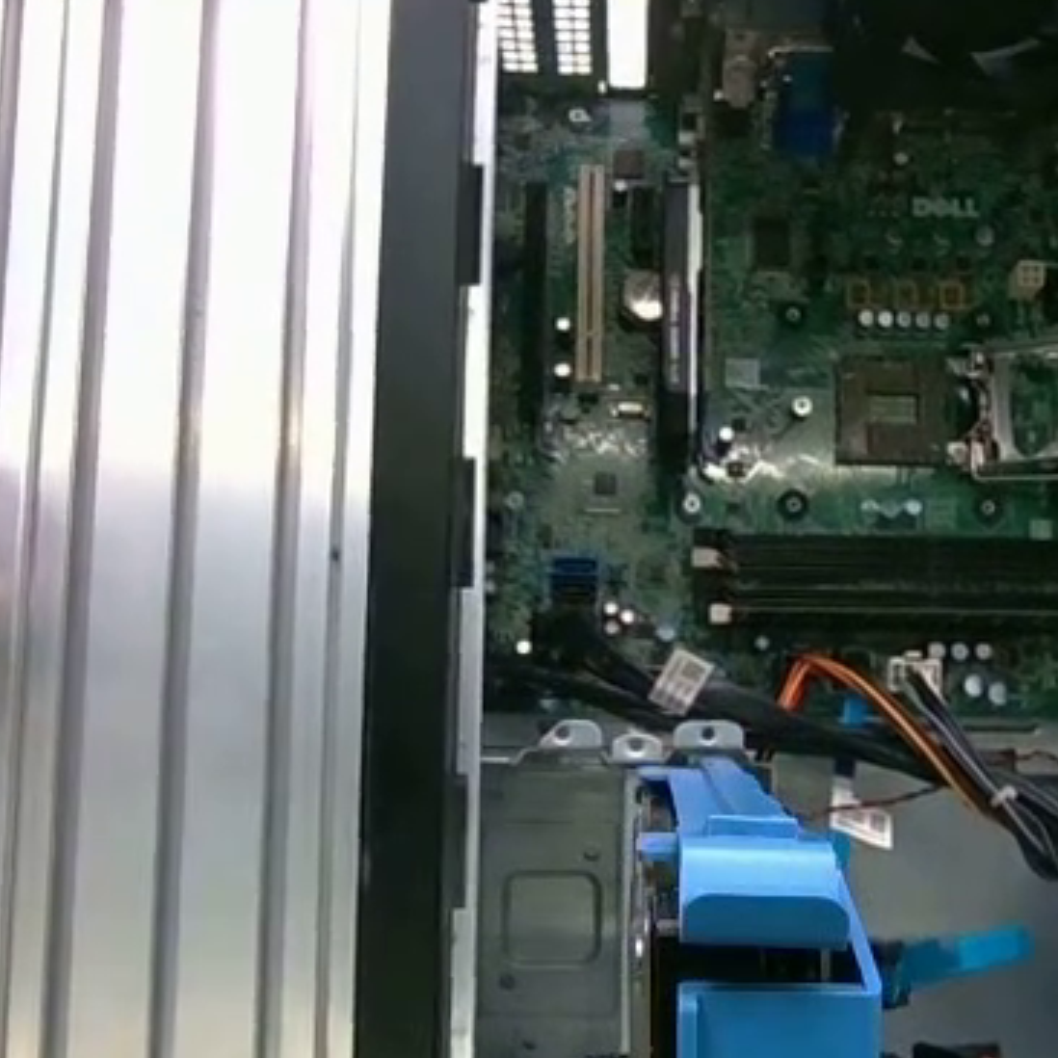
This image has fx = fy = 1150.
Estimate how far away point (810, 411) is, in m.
0.439
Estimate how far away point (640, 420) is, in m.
0.436
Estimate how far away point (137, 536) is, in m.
0.445
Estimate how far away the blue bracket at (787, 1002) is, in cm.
11.3
